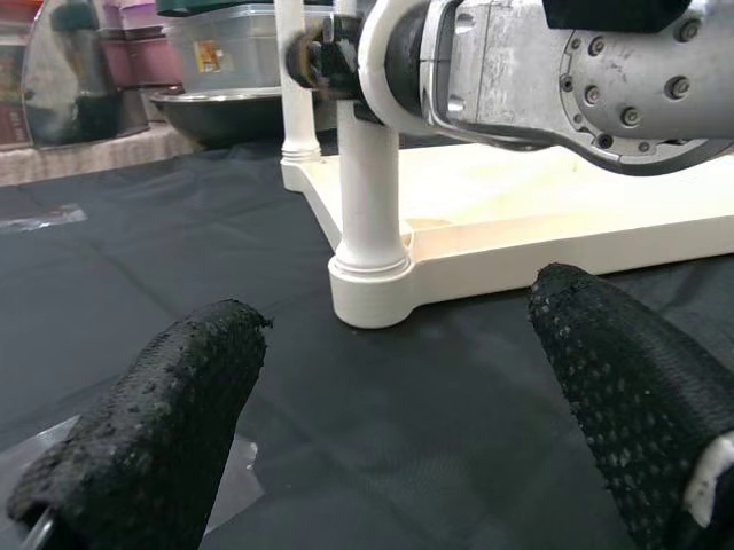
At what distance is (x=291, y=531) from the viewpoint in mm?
153

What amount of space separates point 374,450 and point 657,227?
226mm

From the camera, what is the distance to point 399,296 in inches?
9.96

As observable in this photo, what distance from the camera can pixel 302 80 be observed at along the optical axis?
0.738ft

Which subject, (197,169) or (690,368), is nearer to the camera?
(690,368)

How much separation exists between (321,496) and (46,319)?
0.22 m

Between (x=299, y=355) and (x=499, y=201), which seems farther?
(x=499, y=201)

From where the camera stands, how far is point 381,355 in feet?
0.79

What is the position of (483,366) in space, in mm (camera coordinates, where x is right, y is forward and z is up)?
(54, 228, -46)

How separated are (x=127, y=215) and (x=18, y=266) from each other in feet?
0.39

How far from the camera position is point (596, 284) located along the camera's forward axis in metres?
0.09

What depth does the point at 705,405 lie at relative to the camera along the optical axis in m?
0.06

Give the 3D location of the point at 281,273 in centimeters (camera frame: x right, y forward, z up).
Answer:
(-6.5, 33.0, -0.1)

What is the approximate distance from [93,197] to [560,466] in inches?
20.91

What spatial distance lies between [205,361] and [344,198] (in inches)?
7.00

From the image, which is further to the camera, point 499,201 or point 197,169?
point 197,169

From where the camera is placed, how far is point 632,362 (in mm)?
68

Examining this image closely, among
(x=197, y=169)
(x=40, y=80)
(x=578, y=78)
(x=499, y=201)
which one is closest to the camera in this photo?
(x=578, y=78)

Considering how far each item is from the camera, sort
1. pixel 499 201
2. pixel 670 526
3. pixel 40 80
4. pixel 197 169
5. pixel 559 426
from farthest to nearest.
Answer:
pixel 40 80
pixel 197 169
pixel 499 201
pixel 559 426
pixel 670 526

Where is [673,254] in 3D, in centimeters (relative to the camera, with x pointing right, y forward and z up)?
(19.6, 30.4, 1.1)

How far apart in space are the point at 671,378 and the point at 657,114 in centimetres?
9.4

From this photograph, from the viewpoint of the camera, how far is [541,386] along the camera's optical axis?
21.3 cm

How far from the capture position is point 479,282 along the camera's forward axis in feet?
0.91
